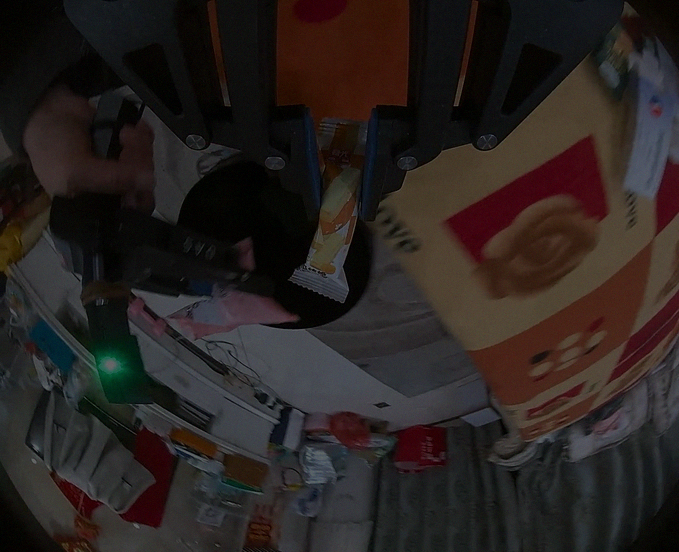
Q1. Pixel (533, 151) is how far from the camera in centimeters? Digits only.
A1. 13.6

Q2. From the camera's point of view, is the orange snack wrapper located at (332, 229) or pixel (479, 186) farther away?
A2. pixel (479, 186)

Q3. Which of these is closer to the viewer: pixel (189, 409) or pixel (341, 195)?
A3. pixel (341, 195)

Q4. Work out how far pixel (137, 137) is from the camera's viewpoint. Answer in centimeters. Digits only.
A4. 12.7

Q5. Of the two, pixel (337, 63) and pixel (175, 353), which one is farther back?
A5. pixel (175, 353)

